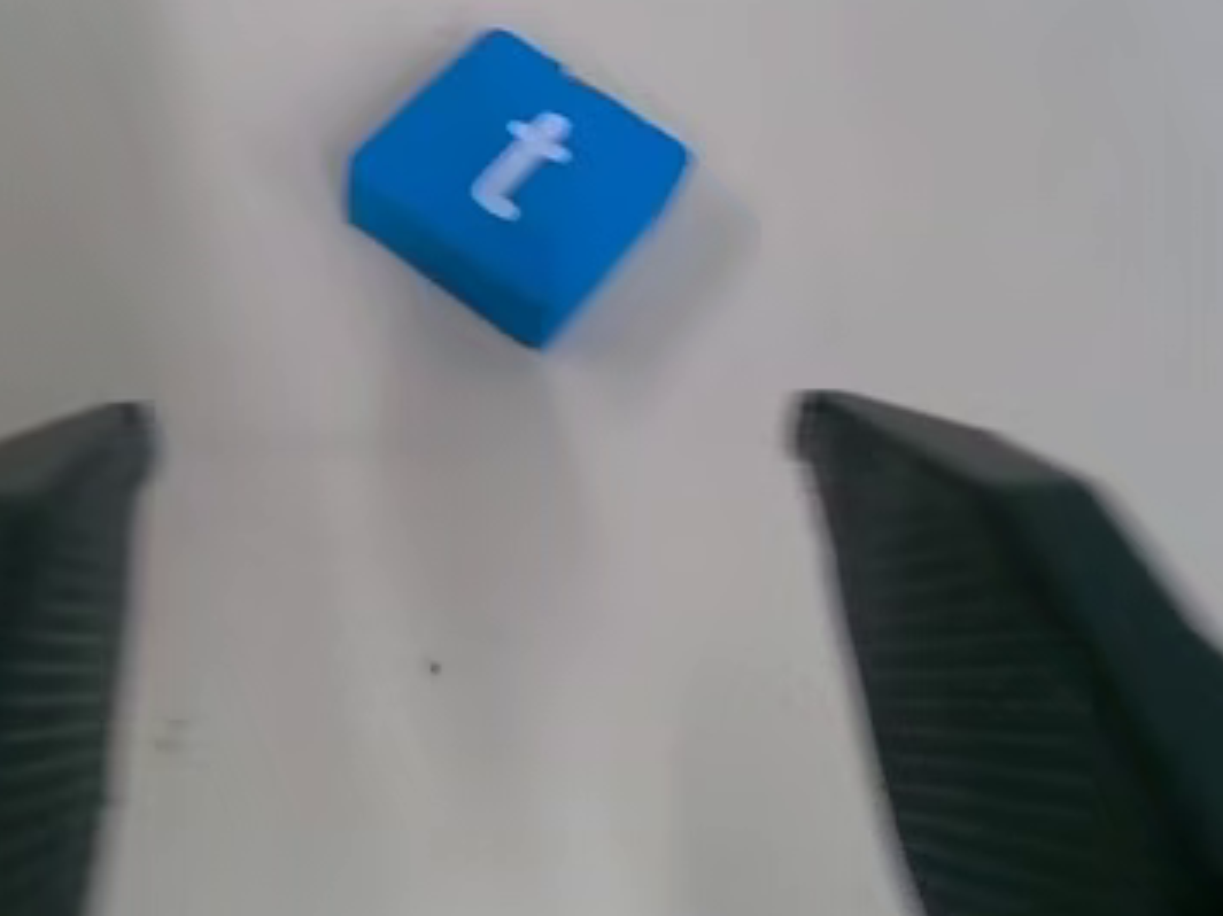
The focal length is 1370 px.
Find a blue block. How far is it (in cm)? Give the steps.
Pixel: (511, 180)
Opposite edges: (406, 105), (620, 257)
Apparent size = sqrt((620 - 406)**2 + (257 - 105)**2) = 262 px
True size ~ 3.2 cm
Depth = focal length * true size / apparent size = 1370 * 3.2 / 262 = 16.7 cm
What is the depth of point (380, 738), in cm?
13.8
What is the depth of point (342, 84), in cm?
18.0
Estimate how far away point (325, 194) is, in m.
0.17
